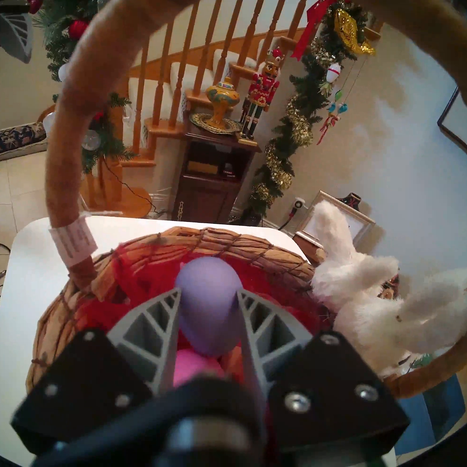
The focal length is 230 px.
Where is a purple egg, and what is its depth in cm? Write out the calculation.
Position in the image: (206, 312)
Endpoints: (205, 355), (210, 256)
Span in the image = sqrt((210 - 205)^2 + (355 - 256)^2) = 99 px
Physical span ≈ 5.2 cm
Distance = focal length * physical span / span in the image = 230 * 5.2 / 99 = 12.1 cm
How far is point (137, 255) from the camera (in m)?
0.168
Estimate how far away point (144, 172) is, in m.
1.302
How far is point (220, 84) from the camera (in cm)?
94.0
